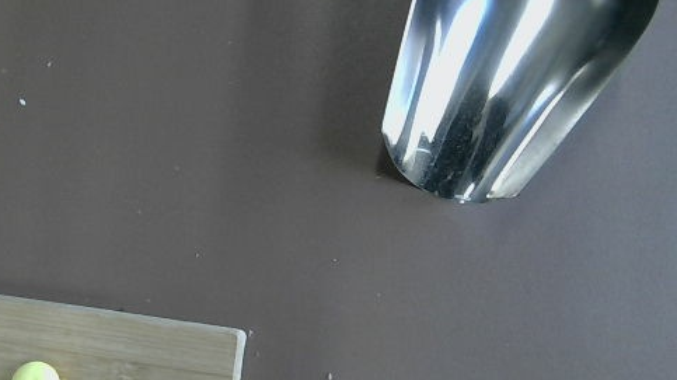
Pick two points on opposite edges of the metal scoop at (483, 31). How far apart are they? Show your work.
True size ≈ 9.1 cm
Opposite edges: (409, 12), (616, 67)
Apparent size = √((616 - 409)² + (67 - 12)²) = 214 px
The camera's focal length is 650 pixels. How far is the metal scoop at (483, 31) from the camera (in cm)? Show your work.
Depth = focal length × true size / apparent size = 650 × 9.1 / 214 = 27.6 cm
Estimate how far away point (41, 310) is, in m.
0.307
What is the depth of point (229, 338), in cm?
29.9
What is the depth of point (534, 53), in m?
0.286
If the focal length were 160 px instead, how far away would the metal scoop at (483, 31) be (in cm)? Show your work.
Depth = focal length × true size / apparent size = 160 × 9.1 / 214 = 6.8 cm
